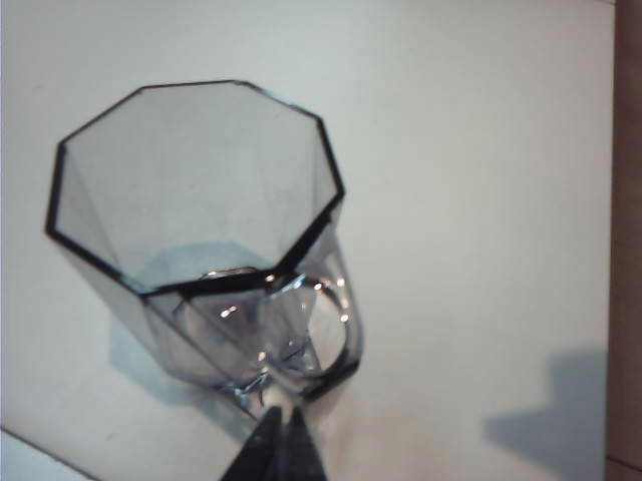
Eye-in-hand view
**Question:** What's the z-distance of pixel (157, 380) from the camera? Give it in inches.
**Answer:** 7.6 inches.

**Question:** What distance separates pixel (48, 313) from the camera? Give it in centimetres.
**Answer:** 20.6 centimetres.

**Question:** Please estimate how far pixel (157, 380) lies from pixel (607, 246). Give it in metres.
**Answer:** 0.240 metres.

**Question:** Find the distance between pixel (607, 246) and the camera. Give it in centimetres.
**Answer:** 25.3 centimetres.

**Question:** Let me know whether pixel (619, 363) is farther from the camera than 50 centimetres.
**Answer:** No.

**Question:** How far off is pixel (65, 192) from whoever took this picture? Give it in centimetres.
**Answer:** 12.0 centimetres.

